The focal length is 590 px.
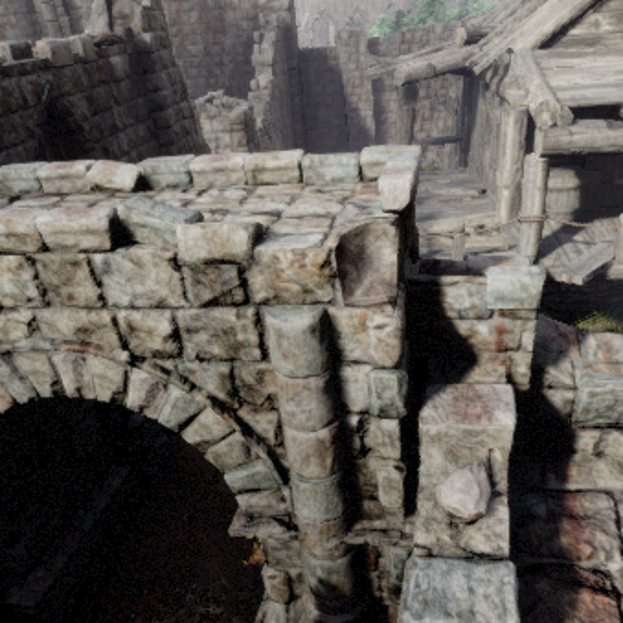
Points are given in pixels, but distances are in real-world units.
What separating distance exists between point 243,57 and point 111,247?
2532 centimetres

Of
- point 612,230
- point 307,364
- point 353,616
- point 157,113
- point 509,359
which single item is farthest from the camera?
point 157,113

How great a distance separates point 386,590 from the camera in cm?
582

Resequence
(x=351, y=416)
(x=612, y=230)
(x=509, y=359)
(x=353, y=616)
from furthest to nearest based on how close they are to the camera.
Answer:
1. (x=612, y=230)
2. (x=353, y=616)
3. (x=509, y=359)
4. (x=351, y=416)

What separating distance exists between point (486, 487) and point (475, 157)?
13.8 m

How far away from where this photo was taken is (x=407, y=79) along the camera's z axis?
638 inches

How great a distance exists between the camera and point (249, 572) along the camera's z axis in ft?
24.8

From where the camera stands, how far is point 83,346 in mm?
5077

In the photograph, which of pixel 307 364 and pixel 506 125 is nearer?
pixel 307 364

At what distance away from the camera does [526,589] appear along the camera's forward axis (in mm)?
4477

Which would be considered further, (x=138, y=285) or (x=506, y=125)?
(x=506, y=125)

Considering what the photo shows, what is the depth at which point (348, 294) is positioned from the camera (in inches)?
177

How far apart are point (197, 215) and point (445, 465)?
9.13ft

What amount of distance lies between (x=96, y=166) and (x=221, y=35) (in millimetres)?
23455

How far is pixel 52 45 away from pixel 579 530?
10.1 m

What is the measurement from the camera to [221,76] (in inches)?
1107

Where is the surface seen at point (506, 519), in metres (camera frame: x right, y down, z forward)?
(1.48, 1.58, 4.22)

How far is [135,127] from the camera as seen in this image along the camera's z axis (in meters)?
12.8

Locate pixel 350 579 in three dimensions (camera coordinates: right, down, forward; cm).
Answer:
(38, 267, 555)

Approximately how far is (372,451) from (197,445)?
1605 millimetres

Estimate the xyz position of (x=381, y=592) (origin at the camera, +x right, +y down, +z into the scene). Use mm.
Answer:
(734, 2963, 5847)

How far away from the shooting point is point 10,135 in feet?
29.4

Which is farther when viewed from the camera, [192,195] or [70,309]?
[192,195]
